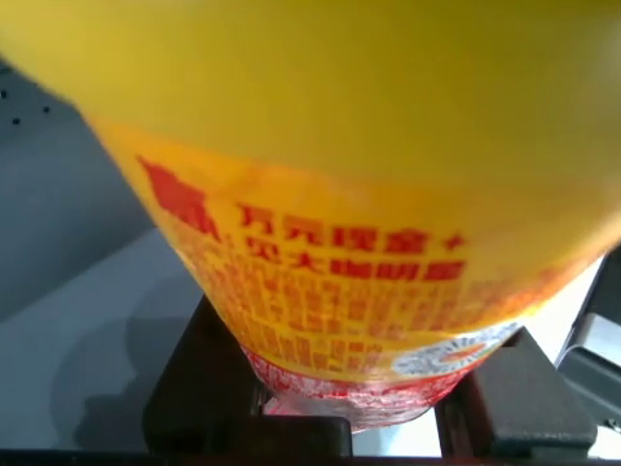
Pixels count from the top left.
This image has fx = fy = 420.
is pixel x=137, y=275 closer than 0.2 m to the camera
No
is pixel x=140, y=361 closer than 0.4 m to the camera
Yes
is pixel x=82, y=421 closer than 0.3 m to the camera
Yes
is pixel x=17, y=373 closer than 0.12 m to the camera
No
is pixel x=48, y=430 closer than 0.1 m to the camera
No
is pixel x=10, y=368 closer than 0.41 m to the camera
Yes
